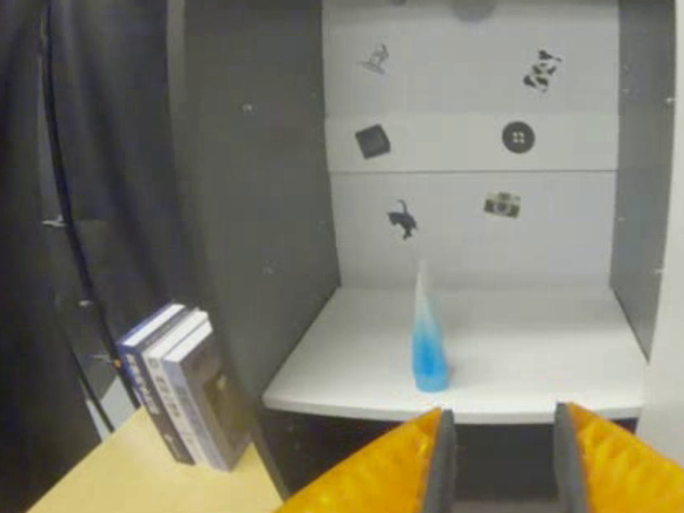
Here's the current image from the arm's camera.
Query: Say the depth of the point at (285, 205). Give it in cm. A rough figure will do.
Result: 55 centimeters.
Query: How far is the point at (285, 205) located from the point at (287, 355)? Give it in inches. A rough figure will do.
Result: 7 inches.
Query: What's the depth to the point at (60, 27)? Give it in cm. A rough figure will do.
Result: 82 centimeters.
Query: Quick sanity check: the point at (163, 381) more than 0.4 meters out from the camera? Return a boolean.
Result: True
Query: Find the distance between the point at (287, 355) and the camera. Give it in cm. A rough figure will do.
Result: 54 centimeters.
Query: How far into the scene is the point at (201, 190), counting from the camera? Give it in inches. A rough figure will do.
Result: 15 inches.
